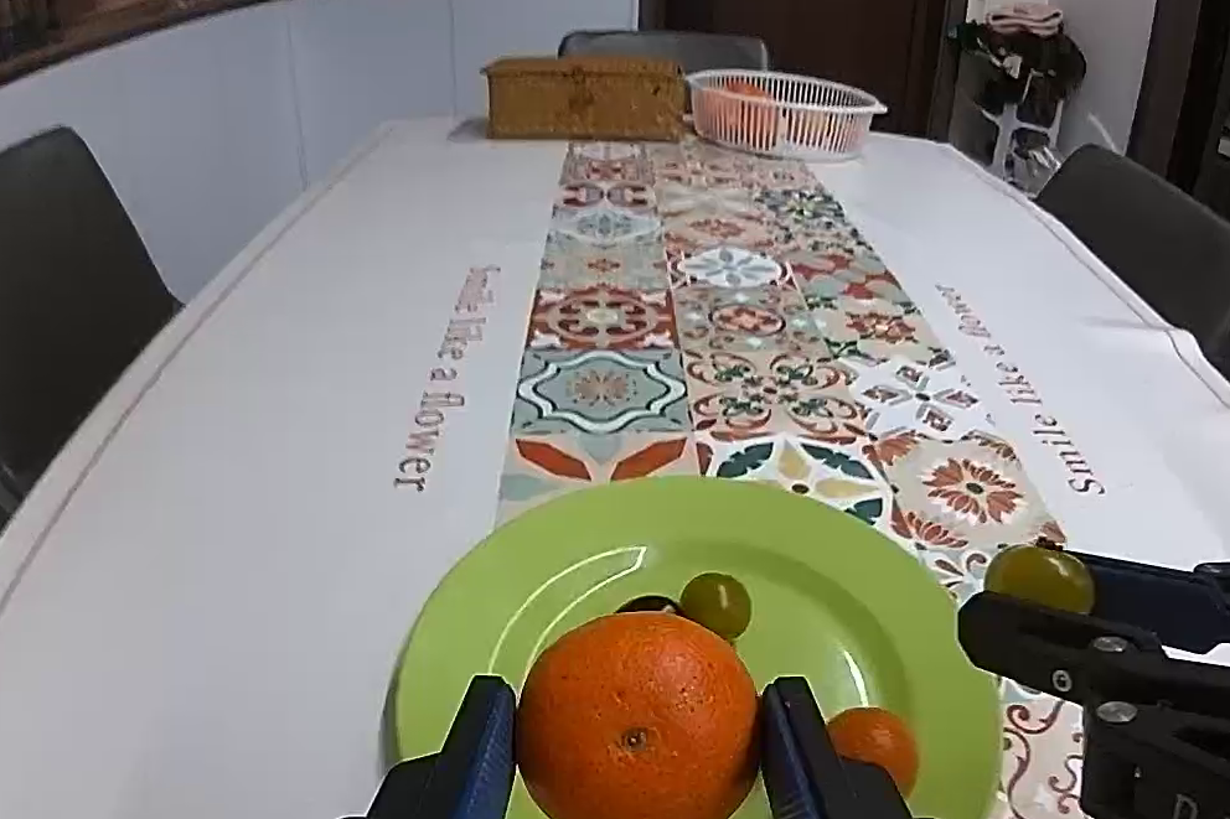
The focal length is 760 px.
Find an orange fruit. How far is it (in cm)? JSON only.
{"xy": [635, 720], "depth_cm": 10.6}
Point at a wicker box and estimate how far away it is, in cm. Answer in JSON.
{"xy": [573, 99], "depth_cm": 87.0}
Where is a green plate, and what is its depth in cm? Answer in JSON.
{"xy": [848, 613], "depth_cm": 30.4}
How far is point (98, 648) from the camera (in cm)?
27.9
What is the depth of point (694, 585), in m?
0.288
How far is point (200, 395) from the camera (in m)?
0.434
